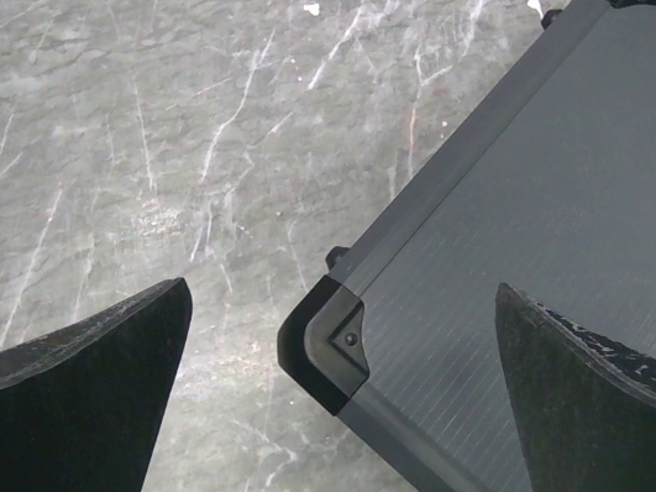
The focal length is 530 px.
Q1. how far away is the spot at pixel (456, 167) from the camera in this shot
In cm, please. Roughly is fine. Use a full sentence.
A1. The spot at pixel (456, 167) has a depth from the camera of 27 centimetres.

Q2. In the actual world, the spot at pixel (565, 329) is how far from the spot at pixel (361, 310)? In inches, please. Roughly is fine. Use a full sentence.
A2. The actual distance between the spot at pixel (565, 329) and the spot at pixel (361, 310) is close to 6 inches.

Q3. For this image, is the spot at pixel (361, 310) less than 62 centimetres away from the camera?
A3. yes

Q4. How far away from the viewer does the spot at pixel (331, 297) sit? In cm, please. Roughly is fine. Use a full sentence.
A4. Along the camera's viewing axis, the spot at pixel (331, 297) is 25 centimetres out.

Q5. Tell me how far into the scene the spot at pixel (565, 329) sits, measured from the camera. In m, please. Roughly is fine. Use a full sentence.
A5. The spot at pixel (565, 329) appears at a camera distance of 0.11 metres.

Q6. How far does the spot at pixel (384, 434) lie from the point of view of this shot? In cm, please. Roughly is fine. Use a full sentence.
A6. The spot at pixel (384, 434) has a depth from the camera of 24 centimetres.

